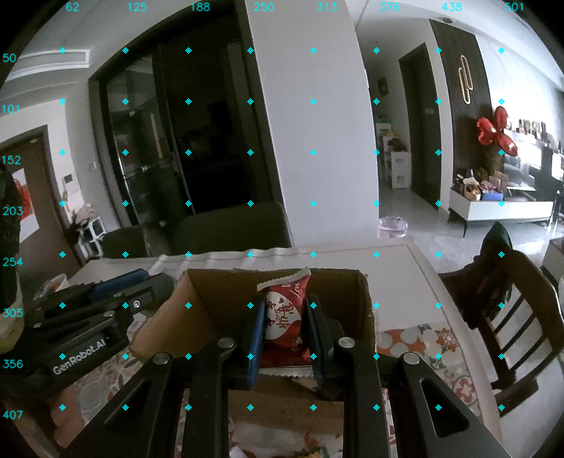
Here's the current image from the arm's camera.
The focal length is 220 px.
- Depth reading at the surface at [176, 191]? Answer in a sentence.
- In this image, the depth of the surface at [176, 191] is roughly 1496 mm.
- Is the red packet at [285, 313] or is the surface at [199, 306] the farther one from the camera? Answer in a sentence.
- Seen from the camera, of the red packet at [285, 313] and the surface at [199, 306] the further one is the surface at [199, 306].
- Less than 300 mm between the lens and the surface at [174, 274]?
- no
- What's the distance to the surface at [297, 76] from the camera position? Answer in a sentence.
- Relative to the camera, the surface at [297, 76] sits at a depth of 934 mm.
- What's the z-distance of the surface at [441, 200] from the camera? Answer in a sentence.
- In this image, the depth of the surface at [441, 200] is roughly 2018 mm.
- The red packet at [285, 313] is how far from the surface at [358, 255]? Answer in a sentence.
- The real-world distance between the surface at [358, 255] and the red packet at [285, 313] is approximately 433 mm.
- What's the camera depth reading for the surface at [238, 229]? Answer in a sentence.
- The surface at [238, 229] appears at a camera distance of 640 mm.
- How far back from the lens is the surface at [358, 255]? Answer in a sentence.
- The image puts the surface at [358, 255] at a depth of 499 mm.
